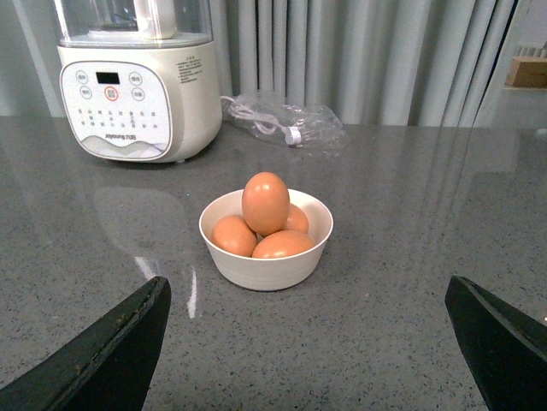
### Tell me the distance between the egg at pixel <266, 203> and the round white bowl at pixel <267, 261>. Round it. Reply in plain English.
roughly 5 cm

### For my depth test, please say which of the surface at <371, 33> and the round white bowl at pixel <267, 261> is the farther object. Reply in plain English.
The surface at <371, 33> is further away.

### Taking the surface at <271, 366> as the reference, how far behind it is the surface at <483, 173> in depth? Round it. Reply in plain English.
The gap is 28 cm.

